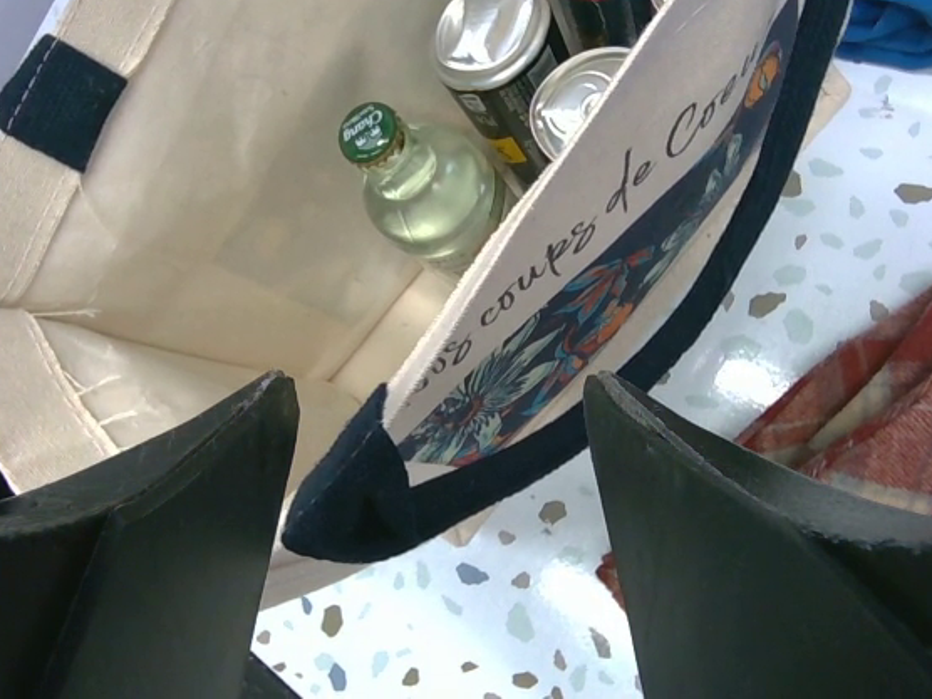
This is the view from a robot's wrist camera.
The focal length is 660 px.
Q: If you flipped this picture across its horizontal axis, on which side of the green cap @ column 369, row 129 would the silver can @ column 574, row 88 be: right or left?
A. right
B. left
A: A
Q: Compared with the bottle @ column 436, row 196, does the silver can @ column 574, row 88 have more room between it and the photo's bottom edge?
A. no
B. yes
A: B
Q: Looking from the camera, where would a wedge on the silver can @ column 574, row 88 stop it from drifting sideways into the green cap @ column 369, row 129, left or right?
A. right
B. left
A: B
